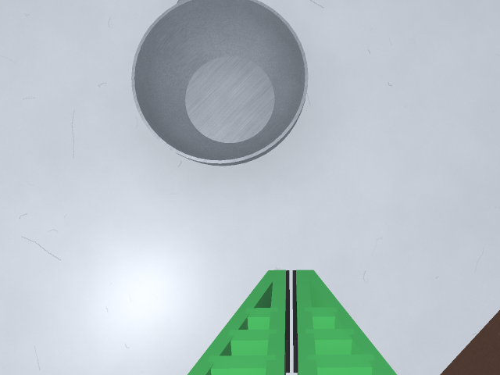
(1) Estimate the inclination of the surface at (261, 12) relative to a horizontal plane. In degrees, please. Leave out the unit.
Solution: 87
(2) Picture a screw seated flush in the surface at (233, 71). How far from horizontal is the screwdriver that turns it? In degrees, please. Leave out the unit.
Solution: 90
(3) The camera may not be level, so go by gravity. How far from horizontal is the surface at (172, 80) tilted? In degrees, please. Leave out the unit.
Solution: 52
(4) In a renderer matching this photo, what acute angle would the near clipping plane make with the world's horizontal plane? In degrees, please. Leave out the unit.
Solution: 8
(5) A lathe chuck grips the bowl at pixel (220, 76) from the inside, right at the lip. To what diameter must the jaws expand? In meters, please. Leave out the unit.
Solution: 0.087
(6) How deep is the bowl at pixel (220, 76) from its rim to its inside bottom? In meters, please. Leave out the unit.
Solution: 0.040
